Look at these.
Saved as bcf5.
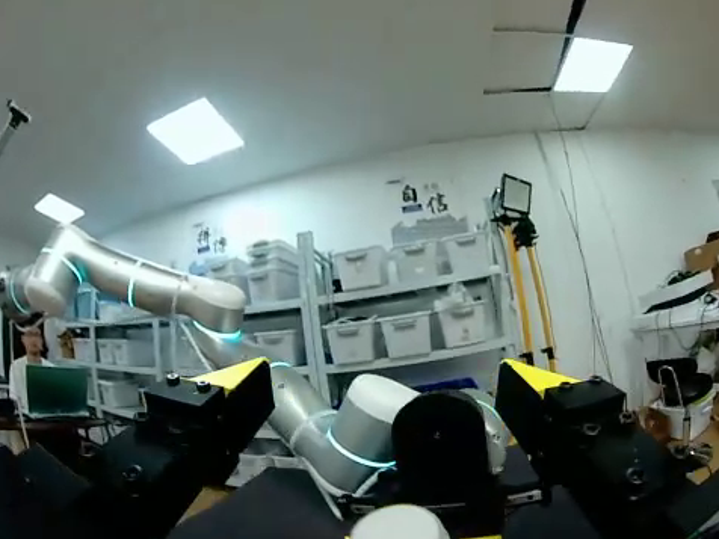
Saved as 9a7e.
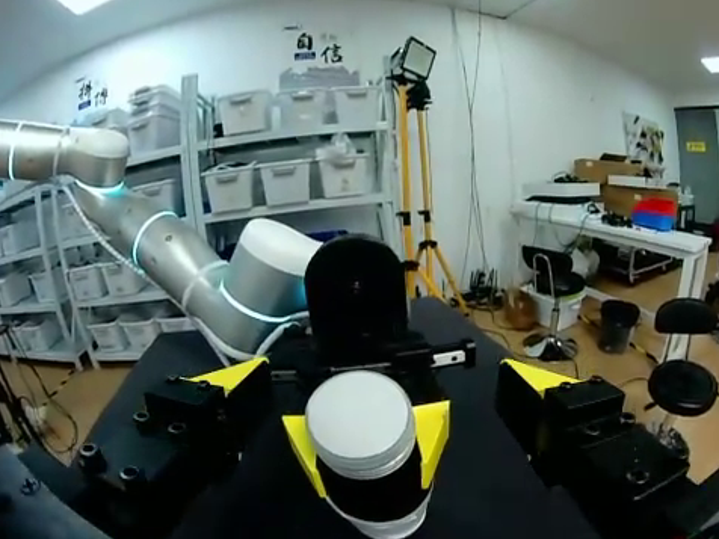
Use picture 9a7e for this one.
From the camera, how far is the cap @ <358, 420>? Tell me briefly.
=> About 0.10 m.
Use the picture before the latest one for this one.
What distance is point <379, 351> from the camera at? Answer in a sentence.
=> It's 1.75 m away.
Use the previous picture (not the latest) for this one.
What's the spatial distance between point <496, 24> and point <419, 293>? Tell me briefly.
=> Estimated: 1.82 m.
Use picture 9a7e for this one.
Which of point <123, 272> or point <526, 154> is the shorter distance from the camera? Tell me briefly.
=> Point <123, 272>.
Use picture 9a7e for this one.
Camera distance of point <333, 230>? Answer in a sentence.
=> It's about 2.21 m away.
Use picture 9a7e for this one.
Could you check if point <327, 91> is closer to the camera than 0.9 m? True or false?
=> false
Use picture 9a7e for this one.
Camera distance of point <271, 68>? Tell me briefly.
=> About 1.90 m.
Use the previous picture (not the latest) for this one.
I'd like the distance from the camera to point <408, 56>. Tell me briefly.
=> Around 1.60 m.
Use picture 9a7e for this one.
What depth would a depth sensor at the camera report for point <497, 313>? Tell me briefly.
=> Maybe 2.26 m.
